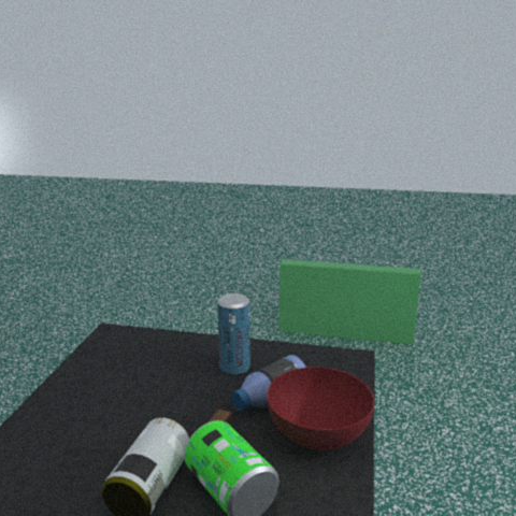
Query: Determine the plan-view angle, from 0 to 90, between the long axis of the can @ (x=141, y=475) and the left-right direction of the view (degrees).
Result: 73
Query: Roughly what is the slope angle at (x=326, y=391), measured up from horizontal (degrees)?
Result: 57
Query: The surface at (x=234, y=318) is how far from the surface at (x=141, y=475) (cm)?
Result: 32.2
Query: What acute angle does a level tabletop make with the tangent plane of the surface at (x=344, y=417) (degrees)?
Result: 40
